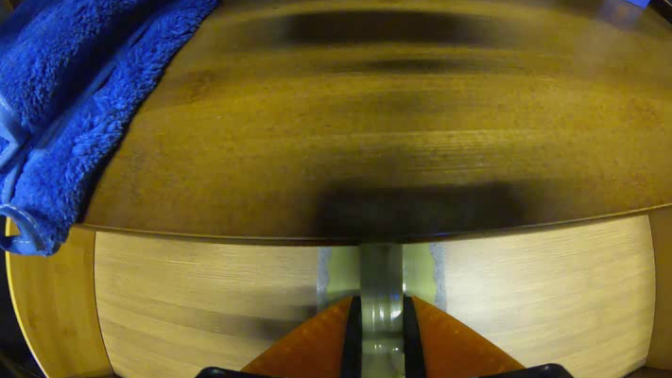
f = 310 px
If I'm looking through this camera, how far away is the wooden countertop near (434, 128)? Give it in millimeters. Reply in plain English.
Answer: The wooden countertop near (434, 128) has a depth from the camera of 88 mm.
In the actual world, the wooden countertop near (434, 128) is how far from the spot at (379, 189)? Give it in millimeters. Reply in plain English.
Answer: A straight line from the wooden countertop near (434, 128) to the spot at (379, 189) would be 28 mm long.
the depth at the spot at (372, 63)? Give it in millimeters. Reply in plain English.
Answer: In camera coordinates, the spot at (372, 63) has a depth of 100 mm.
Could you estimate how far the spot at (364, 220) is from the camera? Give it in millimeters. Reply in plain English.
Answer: The depth of the spot at (364, 220) is 81 mm.
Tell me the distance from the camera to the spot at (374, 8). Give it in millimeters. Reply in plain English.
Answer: In this image, the depth of the spot at (374, 8) is roughly 113 mm.
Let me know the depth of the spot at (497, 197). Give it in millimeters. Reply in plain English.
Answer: Measured from the camera, the spot at (497, 197) is 77 mm away.
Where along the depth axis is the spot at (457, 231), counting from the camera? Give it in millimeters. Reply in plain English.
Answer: The spot at (457, 231) lies at roughly 76 mm from the camera.
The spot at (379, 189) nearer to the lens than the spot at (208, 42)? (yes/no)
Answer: Yes
